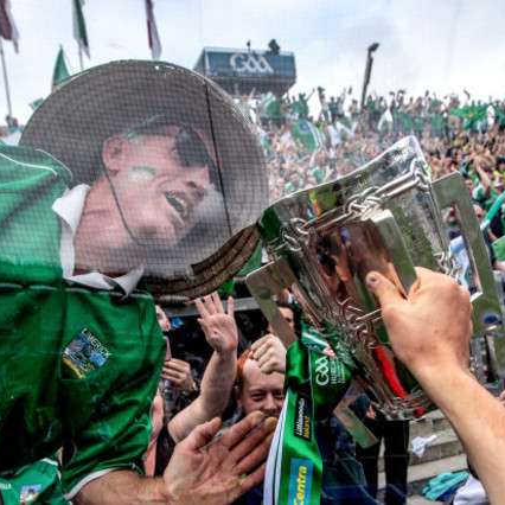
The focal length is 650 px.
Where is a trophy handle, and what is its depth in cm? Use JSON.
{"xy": [480, 268], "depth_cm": 117.9}
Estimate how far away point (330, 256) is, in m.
1.043
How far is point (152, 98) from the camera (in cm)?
105.5
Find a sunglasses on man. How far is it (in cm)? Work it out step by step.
Position in the image: (181, 145)
Edges: (145, 121), (218, 170)
Span in pixels = √((218 - 145)² + (170 - 121)²) = 88 px
Real span ≈ 14.5 cm
Depth = focal length × real span / span in pixels = 650 × 14.5 / 88 = 107.1 cm
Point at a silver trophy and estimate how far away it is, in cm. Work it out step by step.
Position in the image: (387, 245)
Edges: (308, 191), (479, 378)
Span in pixels = √((479 - 308)² + (378 - 191)²) = 253 px
Real span ≈ 41.7 cm
Depth = focal length × real span / span in pixels = 650 × 41.7 / 253 = 107.1 cm
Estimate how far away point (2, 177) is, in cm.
96.0
